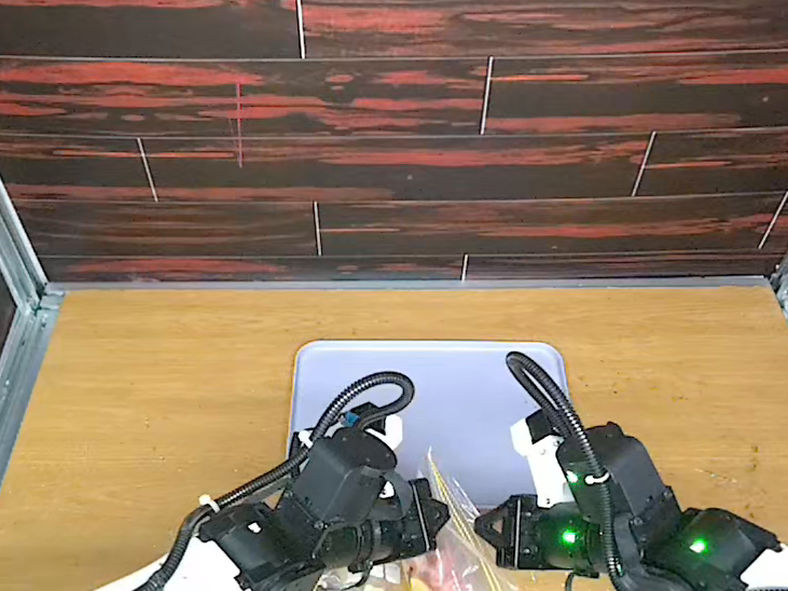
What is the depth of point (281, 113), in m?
0.990
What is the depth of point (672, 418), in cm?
106.9
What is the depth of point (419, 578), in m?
0.836
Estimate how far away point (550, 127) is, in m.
1.024
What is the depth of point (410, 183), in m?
1.089
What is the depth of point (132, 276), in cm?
124.3
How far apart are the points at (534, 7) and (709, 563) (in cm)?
64.4
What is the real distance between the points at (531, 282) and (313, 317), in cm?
34.4
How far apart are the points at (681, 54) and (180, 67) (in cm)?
60.3
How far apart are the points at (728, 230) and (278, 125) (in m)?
0.681
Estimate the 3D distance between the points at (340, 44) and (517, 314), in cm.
47.0
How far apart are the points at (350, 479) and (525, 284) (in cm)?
72.0
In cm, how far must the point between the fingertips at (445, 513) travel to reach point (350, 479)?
22.4
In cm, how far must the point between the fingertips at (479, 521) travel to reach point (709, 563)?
27.6
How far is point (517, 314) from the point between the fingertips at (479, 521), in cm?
45.8
